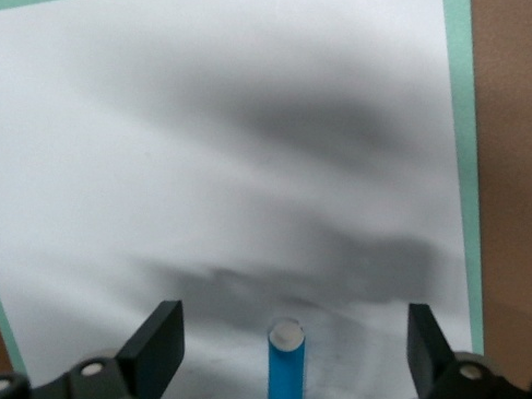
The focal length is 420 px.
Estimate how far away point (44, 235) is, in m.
0.18
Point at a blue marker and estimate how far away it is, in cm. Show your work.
Pixel: (286, 336)
Endpoints: (269, 371), (304, 371)
Span in pixels = 304 − 269 = 35 px
True span ≈ 1.5 cm
Distance = focal length × true span ÷ span in pixels = 420 × 1.5 ÷ 35 = 18.0 cm
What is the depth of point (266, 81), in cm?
16.5
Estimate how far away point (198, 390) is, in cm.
20.0
